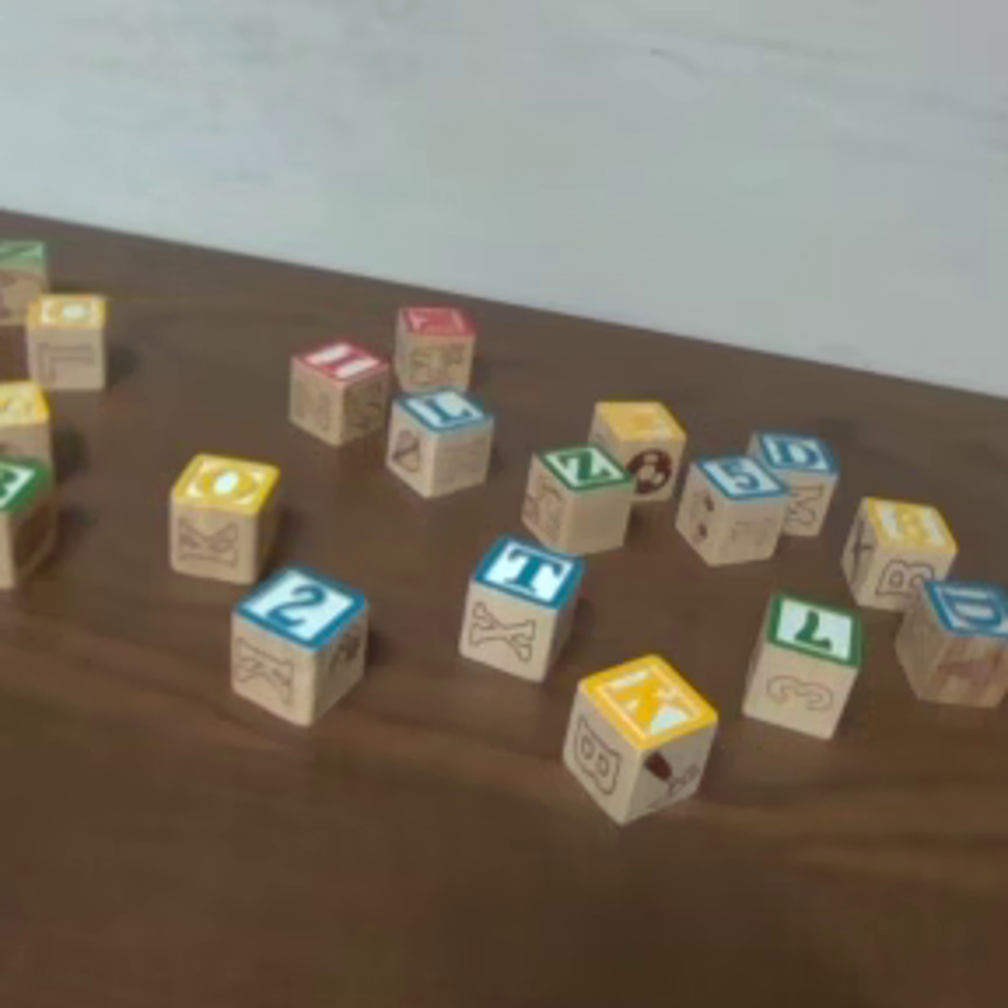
<question>What width must the gripper clear to close on the cube located at <519, 607>? [cm] Leave out the unit.</question>
<answer>3.1</answer>
<question>Report the point-to-point distance between the yellow block located at <225, 484> and the cube located at <519, 607>. [cm] Leave out the unit.</question>
<answer>10.8</answer>
<question>i need the depth for the cube located at <519, 607>
[cm] Leave out the unit.</question>
<answer>35.0</answer>
